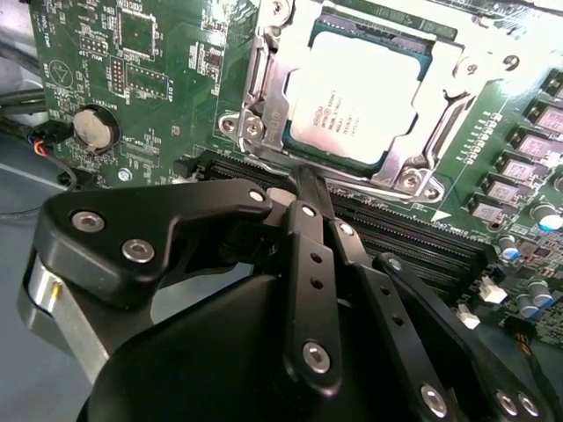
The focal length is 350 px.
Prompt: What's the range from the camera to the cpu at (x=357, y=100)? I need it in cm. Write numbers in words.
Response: Thirteen centimetres.

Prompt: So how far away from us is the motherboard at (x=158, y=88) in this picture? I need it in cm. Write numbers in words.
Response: Sixteen centimetres.

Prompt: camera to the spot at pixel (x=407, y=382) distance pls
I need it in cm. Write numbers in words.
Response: Seven centimetres.

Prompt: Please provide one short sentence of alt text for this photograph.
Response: A black robotic gripper reaches over a green computer motherboard with a processor in its socket.

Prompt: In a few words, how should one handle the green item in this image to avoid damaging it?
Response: By its edges, with antistatic precautions.

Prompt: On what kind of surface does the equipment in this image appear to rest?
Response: The equipment appears to rest on a plain grey surface.

